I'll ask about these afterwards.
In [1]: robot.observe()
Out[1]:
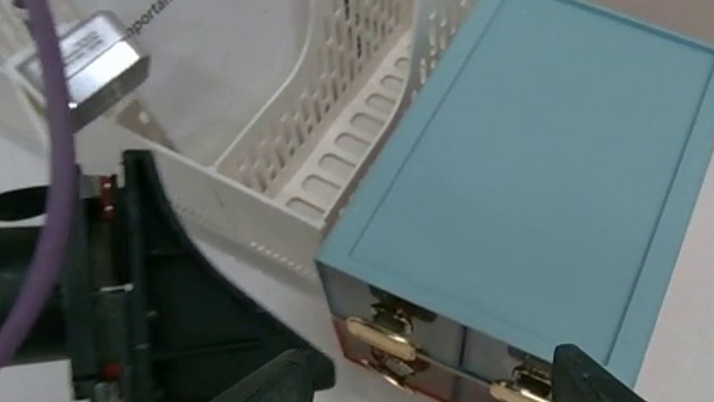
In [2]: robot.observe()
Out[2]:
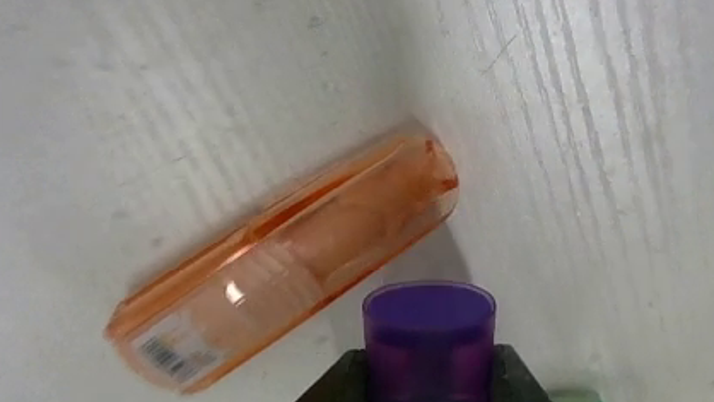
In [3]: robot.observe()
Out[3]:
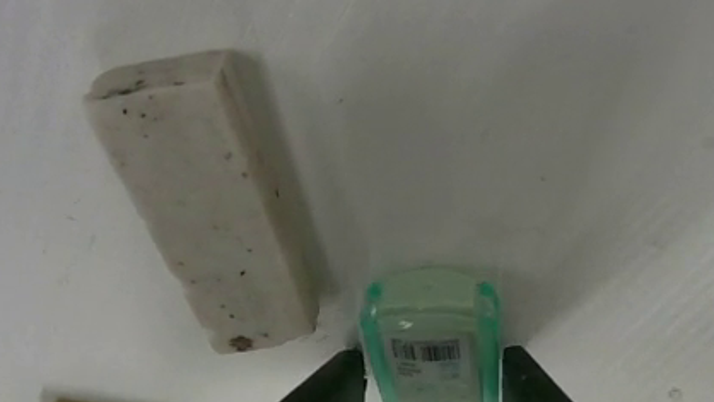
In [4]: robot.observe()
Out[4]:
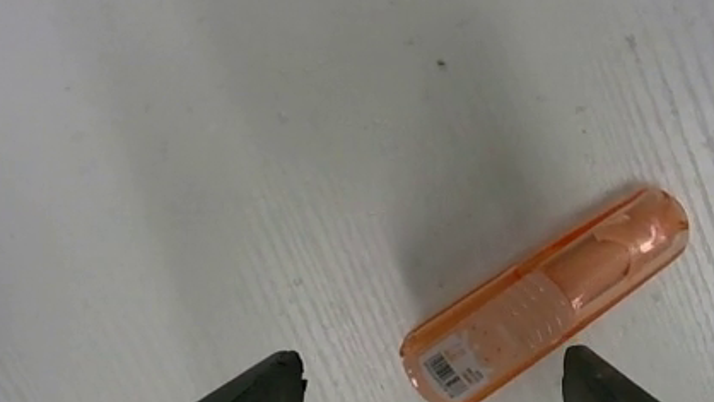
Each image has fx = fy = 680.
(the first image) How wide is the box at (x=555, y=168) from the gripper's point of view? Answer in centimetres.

Around 15.9cm

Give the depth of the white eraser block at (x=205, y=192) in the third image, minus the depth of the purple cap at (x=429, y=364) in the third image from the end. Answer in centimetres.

-2.4cm

